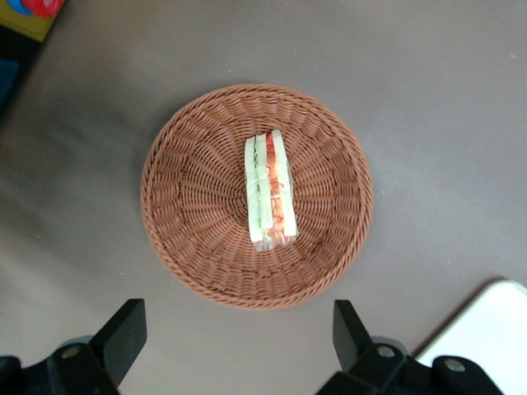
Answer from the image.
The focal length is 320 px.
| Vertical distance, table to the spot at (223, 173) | 1.6 centimeters |
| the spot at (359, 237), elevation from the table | 5.8 centimeters |
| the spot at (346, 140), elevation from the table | 5.5 centimeters |
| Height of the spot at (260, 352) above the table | 0.0 centimeters |
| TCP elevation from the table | 30.2 centimeters |
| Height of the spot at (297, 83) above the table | 0.0 centimeters |
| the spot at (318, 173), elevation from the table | 1.8 centimeters |
